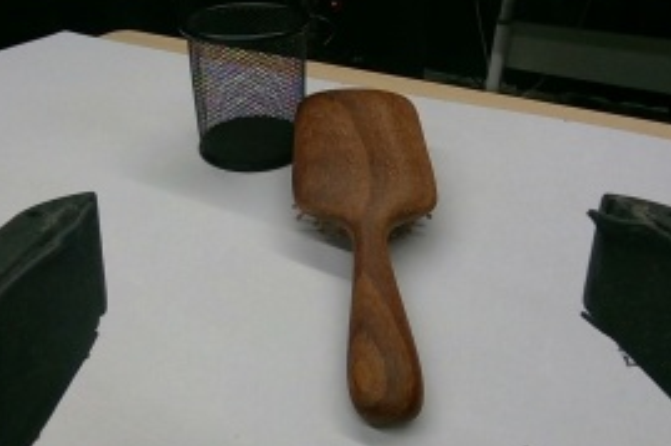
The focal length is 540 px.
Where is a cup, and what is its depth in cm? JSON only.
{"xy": [248, 38], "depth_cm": 33.4}
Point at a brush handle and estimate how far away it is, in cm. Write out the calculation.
Position in the image: (382, 352)
Edge pixels: (350, 331), (407, 324)
Span in pixels = √((407 - 350)² + (331 - 324)²) = 57 px
Actual span ≈ 2.4 cm
Distance = focal length × actual span / span in pixels = 540 × 2.4 / 57 = 22.7 cm
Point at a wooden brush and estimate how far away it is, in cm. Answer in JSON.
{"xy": [365, 188], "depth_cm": 29.4}
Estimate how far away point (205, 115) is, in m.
0.378
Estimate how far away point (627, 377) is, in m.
0.230
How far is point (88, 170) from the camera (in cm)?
39.2
